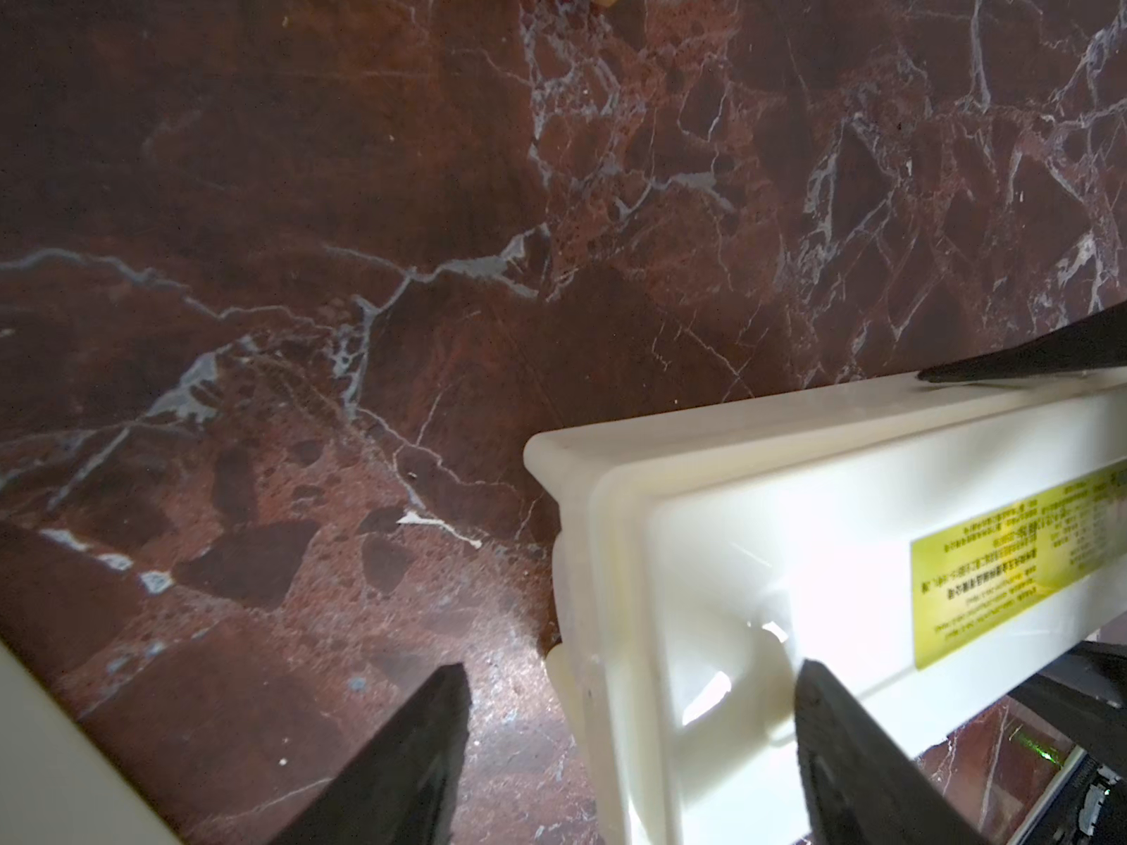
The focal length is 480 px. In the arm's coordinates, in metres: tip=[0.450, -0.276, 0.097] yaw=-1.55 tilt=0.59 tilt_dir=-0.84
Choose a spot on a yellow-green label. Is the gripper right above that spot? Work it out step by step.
Yellow-green label: at (999, 561)
Where the gripper would land: (629, 688)
Gap right in the picture ~ 0.102 m
Gap up in the picture ~ 0.012 m
Picture right, in the arm's axes = (cos(yaw), sin(yaw)) = (cos(-1.55), sin(-1.55)) = (0.021, -1.000)
Picture up, in the arm's axes = (-sin(yaw), cos(yaw)) = (1.000, 0.021)
Move = gap right * picture right + gap up * picture up = 0.102 * (0.021, -1.000) + 0.012 * (1.000, 0.021) = (0.014, -0.102) m
Goal = tip + move = (0.450, -0.276) + (0.014, -0.102) = (0.464, -0.378) m
Length of the move = sqrt(0.014**2 + (-0.102)**2) = 0.103 m
Lined up (within 0.02 m)? 0.103 >= 0.02, so no
